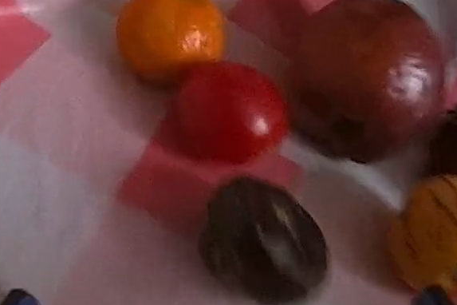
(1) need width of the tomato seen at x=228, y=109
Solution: Approximately 3.9 centimetres.
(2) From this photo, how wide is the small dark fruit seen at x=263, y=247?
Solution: Approximately 3.8 centimetres.
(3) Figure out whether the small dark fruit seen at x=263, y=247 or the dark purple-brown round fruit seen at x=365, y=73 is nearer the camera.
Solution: The small dark fruit.
